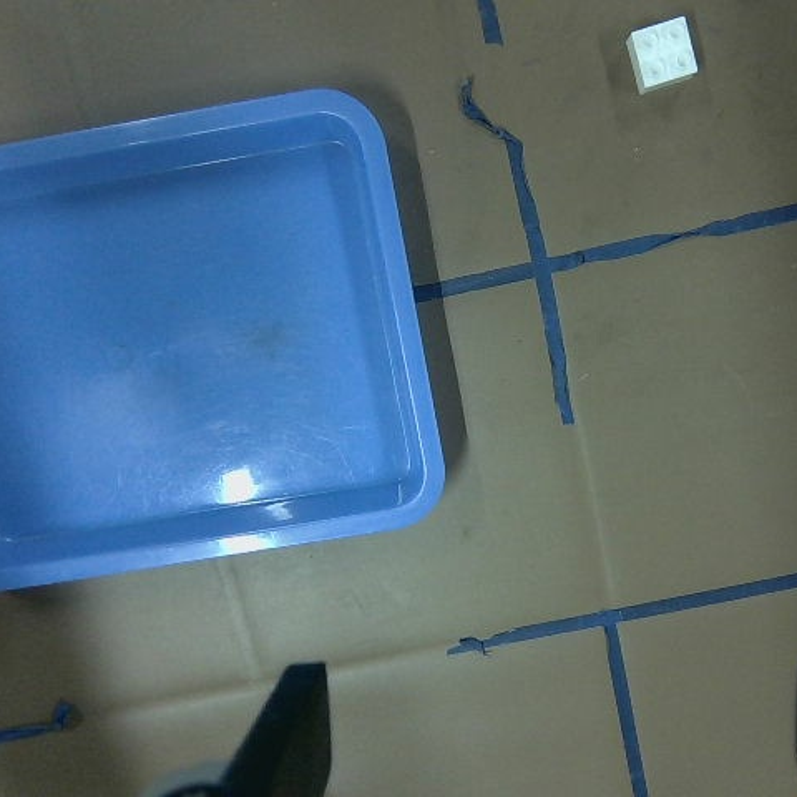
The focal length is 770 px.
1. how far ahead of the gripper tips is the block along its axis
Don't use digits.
Thirty-one centimetres
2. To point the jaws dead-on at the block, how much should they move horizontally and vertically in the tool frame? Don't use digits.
Eight centimetres right, twenty-two centimetres up
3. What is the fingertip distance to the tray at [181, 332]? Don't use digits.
Forty-one centimetres
